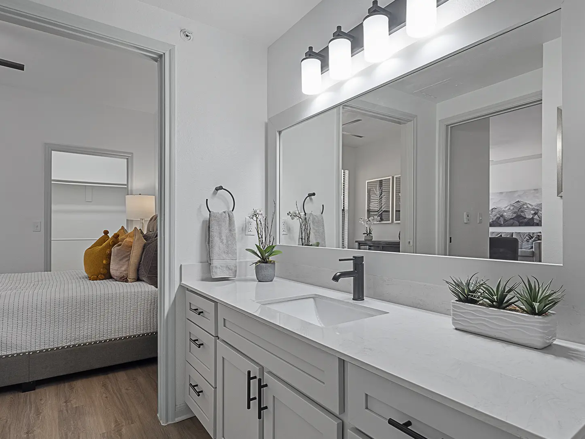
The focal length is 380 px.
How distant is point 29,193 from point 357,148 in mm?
3924

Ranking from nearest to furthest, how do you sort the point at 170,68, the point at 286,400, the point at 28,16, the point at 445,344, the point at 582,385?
1. the point at 582,385
2. the point at 445,344
3. the point at 286,400
4. the point at 28,16
5. the point at 170,68

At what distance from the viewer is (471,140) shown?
1390 millimetres

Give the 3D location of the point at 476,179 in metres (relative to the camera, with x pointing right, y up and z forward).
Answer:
(0.66, 0.15, 1.35)

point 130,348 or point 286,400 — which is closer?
point 286,400

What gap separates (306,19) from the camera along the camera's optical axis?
2239 mm

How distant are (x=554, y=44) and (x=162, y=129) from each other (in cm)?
189

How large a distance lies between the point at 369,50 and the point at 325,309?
1185 mm

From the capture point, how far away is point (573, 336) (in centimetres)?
107

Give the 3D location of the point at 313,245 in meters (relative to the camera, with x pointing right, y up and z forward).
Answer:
(0.12, -0.15, 2.19)

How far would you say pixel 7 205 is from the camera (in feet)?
13.1

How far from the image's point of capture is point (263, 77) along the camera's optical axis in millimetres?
2613

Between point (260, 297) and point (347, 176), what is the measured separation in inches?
29.9

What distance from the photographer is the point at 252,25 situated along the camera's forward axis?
2.36m

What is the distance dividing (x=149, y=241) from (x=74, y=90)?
2160mm

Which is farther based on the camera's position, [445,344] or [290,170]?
[290,170]

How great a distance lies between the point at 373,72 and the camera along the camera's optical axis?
5.82ft

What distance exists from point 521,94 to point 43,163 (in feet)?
15.2

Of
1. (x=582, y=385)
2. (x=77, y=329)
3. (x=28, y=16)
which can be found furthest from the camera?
(x=77, y=329)

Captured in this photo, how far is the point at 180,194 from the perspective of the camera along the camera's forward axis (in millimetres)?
2266

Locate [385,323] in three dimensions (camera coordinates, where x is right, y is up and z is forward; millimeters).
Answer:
(314, -352, 1270)

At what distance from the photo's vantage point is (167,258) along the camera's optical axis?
7.24 ft

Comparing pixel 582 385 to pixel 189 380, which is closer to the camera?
pixel 582 385
